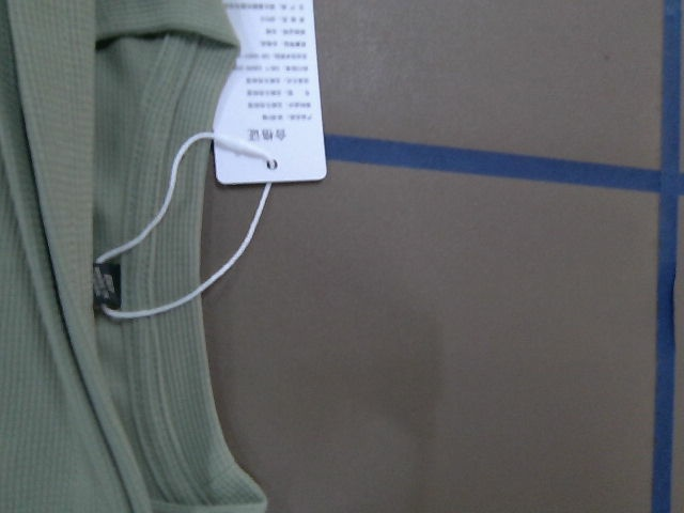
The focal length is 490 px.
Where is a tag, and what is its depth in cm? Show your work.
Pixel: (269, 104)
Edges: (222, 93), (319, 88)
Size in the image = √((319 − 222)² + (93 − 88)²) = 97 px
True size ≈ 3.6 cm
Depth = focal length × true size / size in the image = 490 × 3.6 / 97 = 18.2 cm
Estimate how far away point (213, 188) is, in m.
0.177
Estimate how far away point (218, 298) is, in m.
0.176
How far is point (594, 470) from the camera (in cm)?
20.5
